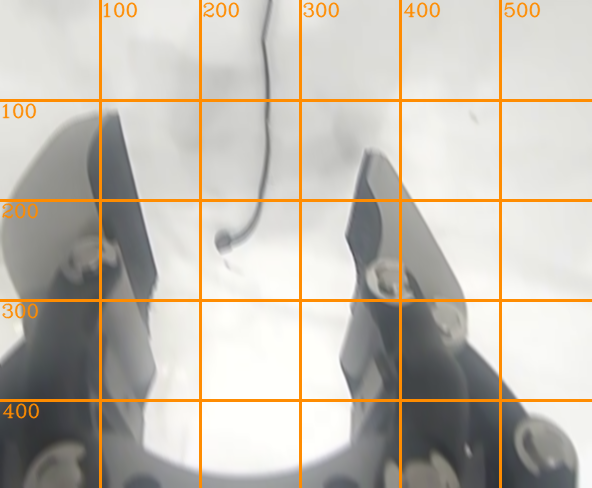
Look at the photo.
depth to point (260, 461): 30.8 centimetres.
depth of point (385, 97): 12.0 centimetres.
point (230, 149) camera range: 13.6 centimetres.
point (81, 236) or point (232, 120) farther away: Point (232, 120).
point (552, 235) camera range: 15.0 centimetres.
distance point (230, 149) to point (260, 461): 23.3 centimetres.
